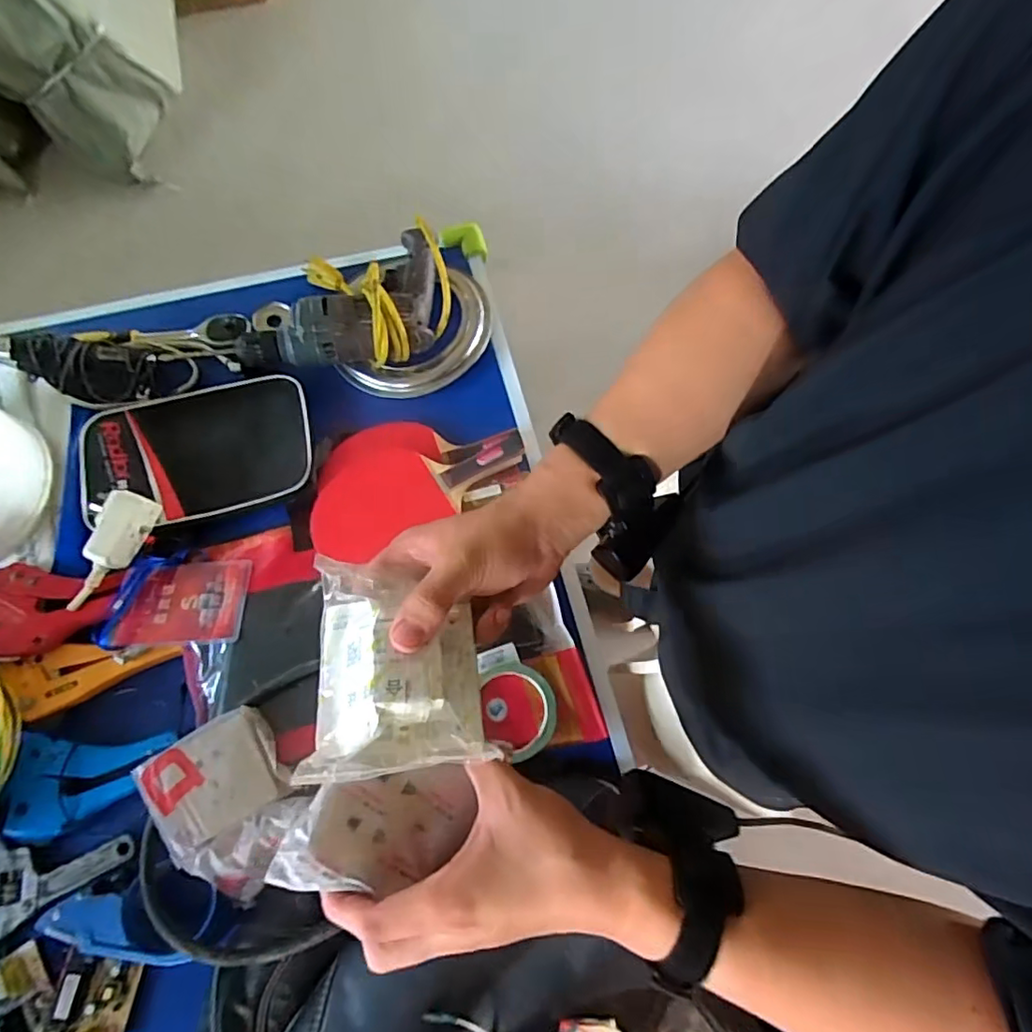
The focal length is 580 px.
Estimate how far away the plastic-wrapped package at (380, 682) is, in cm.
32.5
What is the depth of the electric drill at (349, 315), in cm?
72.0
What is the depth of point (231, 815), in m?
0.52
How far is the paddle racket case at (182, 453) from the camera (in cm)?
69.4
